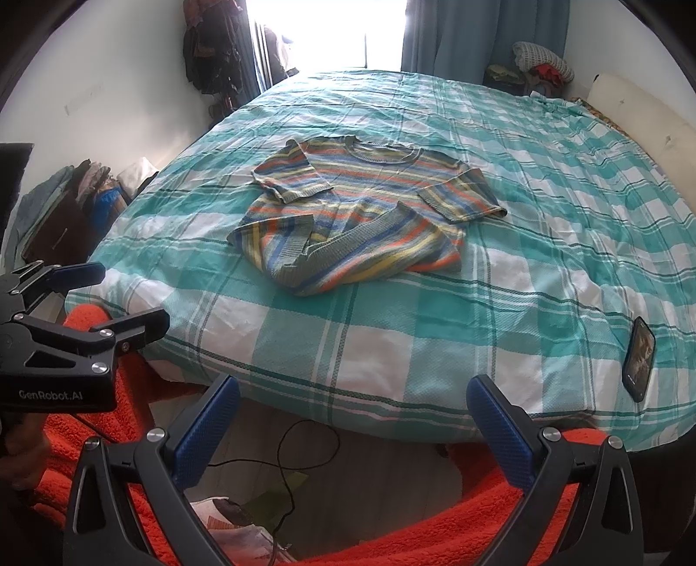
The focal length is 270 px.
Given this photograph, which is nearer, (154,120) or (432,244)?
(432,244)

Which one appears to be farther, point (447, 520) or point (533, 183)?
point (533, 183)

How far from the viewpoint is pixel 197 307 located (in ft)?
1.059

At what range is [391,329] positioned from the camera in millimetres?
304

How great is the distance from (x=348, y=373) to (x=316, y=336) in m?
0.056

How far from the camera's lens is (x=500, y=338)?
28.9cm

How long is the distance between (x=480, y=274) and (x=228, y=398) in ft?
1.146

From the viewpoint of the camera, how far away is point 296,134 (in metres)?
0.627

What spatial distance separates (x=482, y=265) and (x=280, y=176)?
41.5 cm

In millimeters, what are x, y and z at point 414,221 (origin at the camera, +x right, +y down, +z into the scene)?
(98, -119, 390)

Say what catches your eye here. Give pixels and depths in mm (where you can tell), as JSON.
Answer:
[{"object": "small striped sweater", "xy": [357, 218], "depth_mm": 401}, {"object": "teal checked bedspread", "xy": [392, 340], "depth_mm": 297}, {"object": "orange blanket", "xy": [479, 523]}, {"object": "dark phone", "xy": [639, 362]}, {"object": "black cable", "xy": [280, 466]}]

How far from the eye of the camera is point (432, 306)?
1.046ft

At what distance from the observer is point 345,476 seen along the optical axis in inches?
23.79

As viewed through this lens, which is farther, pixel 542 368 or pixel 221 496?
pixel 221 496

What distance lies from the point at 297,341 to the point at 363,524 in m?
0.601

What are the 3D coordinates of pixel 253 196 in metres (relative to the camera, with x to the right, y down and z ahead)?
(-0.184, -0.198, 0.465)

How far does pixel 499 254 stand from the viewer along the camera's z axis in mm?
371

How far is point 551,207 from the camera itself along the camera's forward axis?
18.16 inches
